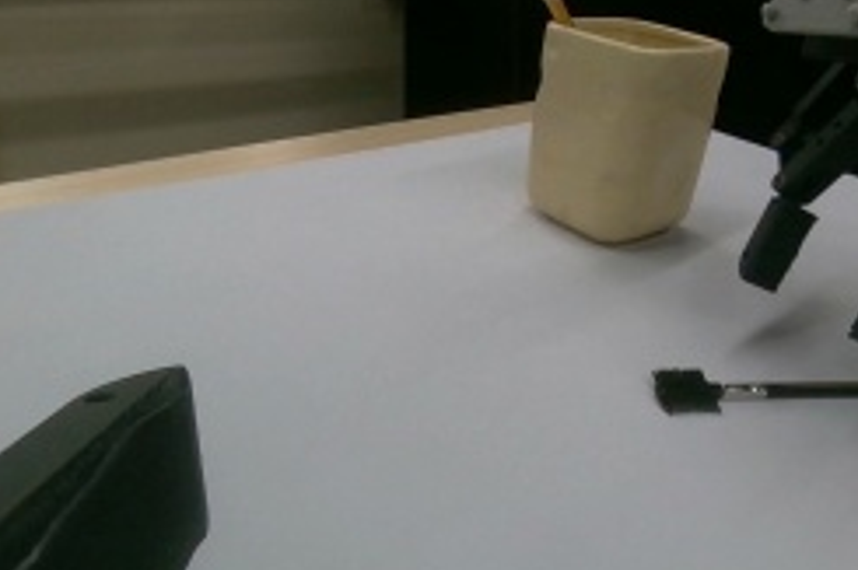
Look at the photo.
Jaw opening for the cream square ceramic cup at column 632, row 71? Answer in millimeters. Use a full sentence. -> Side to side, the width of the cream square ceramic cup at column 632, row 71 is about 97 mm.
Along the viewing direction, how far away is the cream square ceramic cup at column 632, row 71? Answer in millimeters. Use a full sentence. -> Seen from the camera, the cream square ceramic cup at column 632, row 71 lies at a depth of 383 mm.
